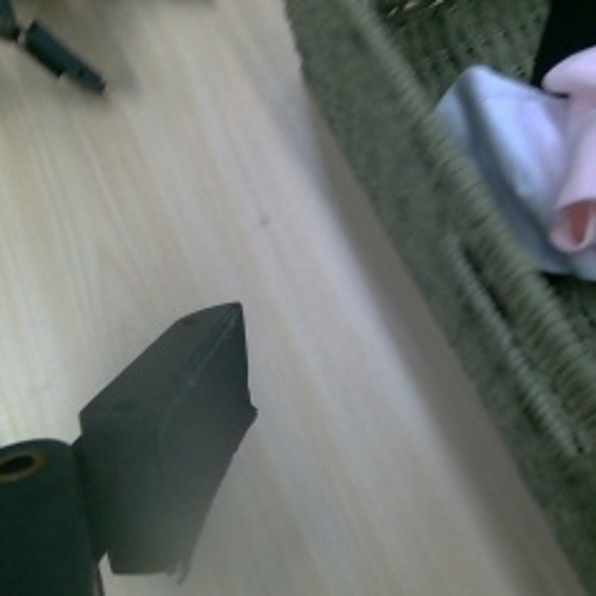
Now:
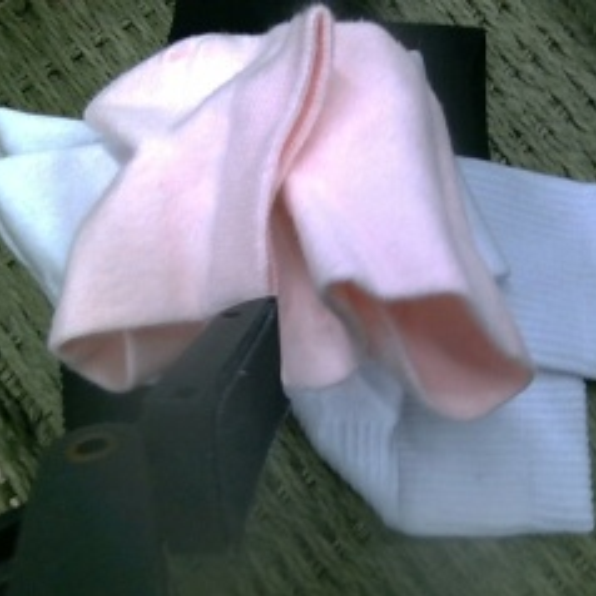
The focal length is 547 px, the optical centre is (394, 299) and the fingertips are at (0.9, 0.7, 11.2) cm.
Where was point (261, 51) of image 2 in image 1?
out of view
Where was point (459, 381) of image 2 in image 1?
out of view
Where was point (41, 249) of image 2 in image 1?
[518, 156]
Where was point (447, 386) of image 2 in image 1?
out of view
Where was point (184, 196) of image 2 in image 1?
out of view
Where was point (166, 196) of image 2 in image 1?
out of view
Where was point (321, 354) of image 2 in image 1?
out of view
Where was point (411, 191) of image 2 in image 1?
out of view
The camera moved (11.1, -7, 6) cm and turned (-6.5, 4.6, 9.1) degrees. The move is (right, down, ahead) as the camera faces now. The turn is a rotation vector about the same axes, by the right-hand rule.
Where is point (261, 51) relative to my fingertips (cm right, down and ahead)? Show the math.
Same point in image 1: out of view, so can't triangulate
Estimated depth ≈ 13.7 cm
Right of the camera = (x - centre x) × depth / focal length = (261 - 394) × 13.7 / 547 = -3.3 cm
Down from the camera = (y - centre y) × depth / focal length = (51 - 299) × 13.7 / 547 = -6.2 cm
From the fingertips = (right, down, depth) - fingertips = (-3.3, -6.2, 13.7) - (0.9, 0.7, 11.2) = (-4.2, -6.9, 2.5) cm
Is that point where the fingertips would close? no
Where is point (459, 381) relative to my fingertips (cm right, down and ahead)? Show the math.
Same point in image 1: out of view, so can't triangulate
Estimated depth ≈ 12.1 cm
Right of the camera = (x - centre x) × depth / focal length = (459 - 394) × 12.1 / 547 = 1.4 cm
Down from the camera = (y - centre y) × depth / focal length = (381 - 299) × 12.1 / 547 = 1.8 cm
From the fingertips = (right, down, depth) - fingertips = (1.4, 1.8, 12.1) - (0.9, 0.7, 11.2) = (0.5, 1.1, 0.9) cm
Is that point where the fingertips would close? maybe
